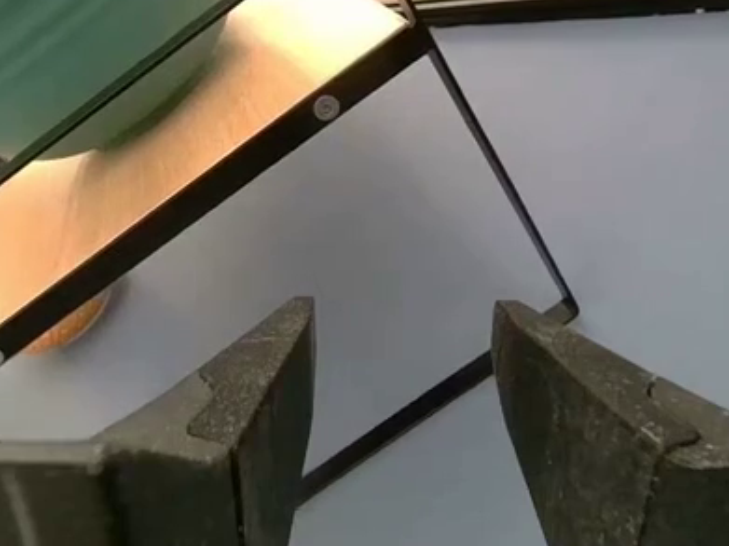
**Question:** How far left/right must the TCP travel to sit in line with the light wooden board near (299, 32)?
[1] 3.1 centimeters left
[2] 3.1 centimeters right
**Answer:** 1

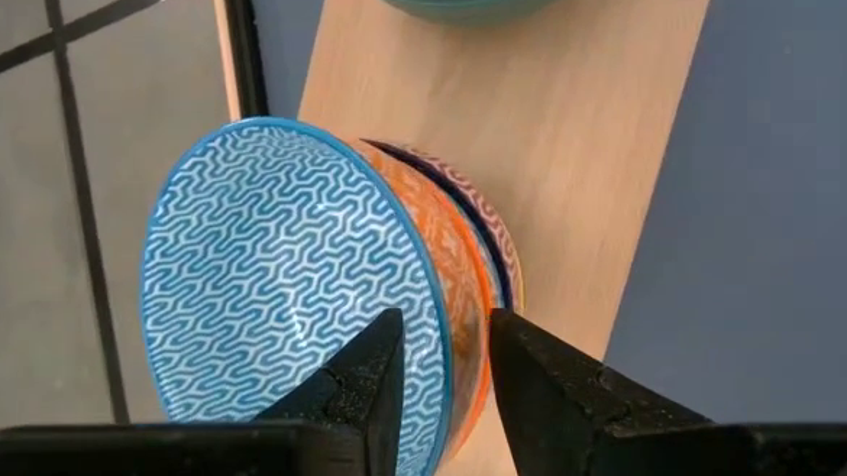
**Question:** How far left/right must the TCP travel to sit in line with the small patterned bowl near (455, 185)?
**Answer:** 0.7 centimeters right.

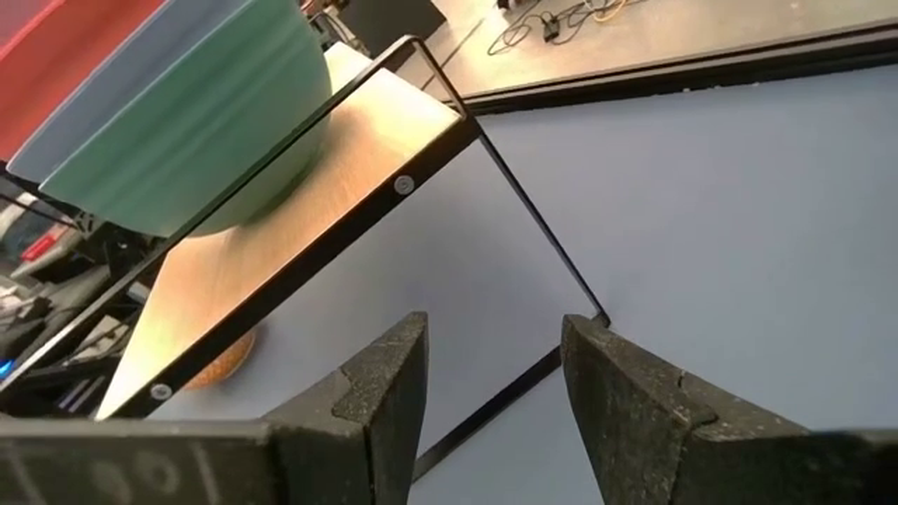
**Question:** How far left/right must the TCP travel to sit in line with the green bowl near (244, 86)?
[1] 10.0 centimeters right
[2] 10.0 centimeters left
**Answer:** 2

